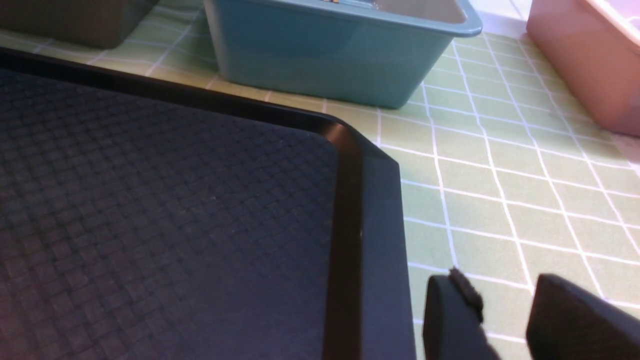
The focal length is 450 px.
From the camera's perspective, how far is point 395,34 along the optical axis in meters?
0.34

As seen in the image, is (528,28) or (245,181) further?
(528,28)

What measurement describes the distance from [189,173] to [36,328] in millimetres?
124

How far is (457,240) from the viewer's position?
0.31 m

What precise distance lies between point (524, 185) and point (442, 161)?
0.07 m

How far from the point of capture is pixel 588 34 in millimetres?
465

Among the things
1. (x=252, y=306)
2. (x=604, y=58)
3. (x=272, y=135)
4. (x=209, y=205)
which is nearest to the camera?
(x=252, y=306)

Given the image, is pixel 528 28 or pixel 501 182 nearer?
pixel 501 182

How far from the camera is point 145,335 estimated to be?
8.42 inches

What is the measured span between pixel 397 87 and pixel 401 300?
0.717 feet

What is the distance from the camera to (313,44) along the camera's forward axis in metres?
0.35

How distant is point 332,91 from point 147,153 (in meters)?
0.17

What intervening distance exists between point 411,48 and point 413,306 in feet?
0.66

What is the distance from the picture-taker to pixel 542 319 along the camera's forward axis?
108 millimetres

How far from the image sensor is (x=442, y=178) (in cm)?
35.5

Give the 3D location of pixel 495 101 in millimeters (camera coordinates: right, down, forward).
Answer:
(170, -89, 464)

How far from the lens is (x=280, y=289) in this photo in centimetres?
24.6

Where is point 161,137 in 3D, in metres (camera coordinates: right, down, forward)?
(-0.117, -0.036, 0.320)

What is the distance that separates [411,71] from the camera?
0.38 m

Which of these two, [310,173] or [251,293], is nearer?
[251,293]

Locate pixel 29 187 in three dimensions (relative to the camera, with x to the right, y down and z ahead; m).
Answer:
(-0.174, 0.000, 0.265)

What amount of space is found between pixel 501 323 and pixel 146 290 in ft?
0.65

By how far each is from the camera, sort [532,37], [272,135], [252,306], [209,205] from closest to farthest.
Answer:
[252,306], [209,205], [272,135], [532,37]
